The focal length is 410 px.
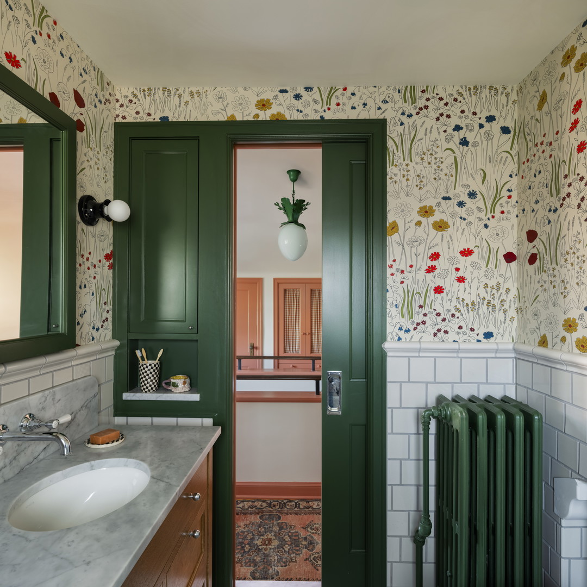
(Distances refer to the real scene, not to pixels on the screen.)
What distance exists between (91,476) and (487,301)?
5.55 feet

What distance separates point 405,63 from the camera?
1.71 meters

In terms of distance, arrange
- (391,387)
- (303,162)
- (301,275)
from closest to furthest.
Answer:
(391,387) → (303,162) → (301,275)

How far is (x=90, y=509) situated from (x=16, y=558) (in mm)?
449

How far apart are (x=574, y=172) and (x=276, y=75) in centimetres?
123

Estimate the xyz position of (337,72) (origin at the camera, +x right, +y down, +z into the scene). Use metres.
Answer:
(0.19, -0.94, 1.77)

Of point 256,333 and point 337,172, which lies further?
point 256,333

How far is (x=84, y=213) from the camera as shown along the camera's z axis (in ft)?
5.48

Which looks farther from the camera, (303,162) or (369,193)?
(303,162)

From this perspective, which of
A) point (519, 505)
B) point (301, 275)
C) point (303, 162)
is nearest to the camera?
point (519, 505)

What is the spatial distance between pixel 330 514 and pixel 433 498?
47 centimetres

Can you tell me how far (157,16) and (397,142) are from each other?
108 centimetres

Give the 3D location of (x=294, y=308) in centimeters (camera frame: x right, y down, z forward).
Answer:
(2, 24, 668)

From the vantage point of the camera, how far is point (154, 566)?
106cm

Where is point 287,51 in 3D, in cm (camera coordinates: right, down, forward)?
(-2, -95, 162)

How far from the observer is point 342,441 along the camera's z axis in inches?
76.8

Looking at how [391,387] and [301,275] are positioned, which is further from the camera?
[301,275]

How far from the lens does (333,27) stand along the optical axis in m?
1.48

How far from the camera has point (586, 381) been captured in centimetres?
138

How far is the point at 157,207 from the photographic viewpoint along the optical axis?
193 cm

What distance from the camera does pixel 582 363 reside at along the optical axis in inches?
53.7

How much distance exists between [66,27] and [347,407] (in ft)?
6.27

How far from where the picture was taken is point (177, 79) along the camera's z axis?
1.84 meters
